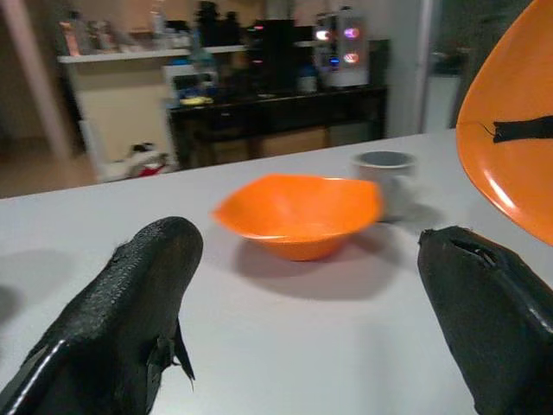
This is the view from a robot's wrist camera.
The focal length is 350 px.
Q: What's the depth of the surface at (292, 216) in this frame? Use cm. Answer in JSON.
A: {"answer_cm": 46.1}
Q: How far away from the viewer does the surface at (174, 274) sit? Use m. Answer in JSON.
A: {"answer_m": 0.083}
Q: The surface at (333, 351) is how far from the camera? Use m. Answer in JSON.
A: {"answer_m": 0.268}
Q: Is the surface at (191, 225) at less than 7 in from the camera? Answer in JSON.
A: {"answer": true}
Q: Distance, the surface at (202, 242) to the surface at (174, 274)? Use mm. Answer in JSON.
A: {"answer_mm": 25}
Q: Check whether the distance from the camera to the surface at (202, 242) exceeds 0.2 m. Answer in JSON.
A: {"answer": false}
